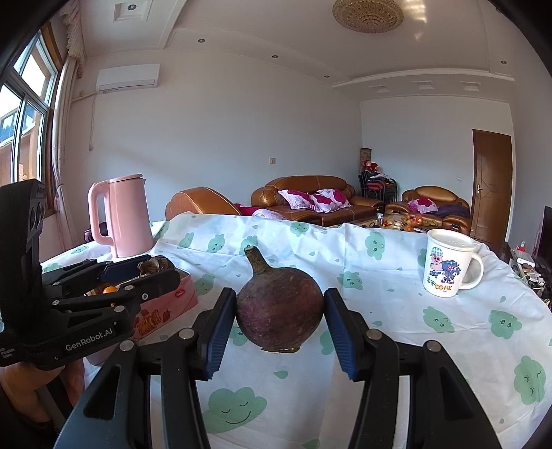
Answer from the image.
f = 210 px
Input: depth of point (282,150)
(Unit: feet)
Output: 10.2 ft
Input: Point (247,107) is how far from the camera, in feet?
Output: 8.5 ft
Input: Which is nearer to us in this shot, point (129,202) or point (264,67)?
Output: point (129,202)
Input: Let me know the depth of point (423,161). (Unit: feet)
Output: 10.7 ft
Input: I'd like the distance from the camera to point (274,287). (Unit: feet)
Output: 0.3 ft
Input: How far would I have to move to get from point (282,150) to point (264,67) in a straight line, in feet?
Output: 4.8 ft
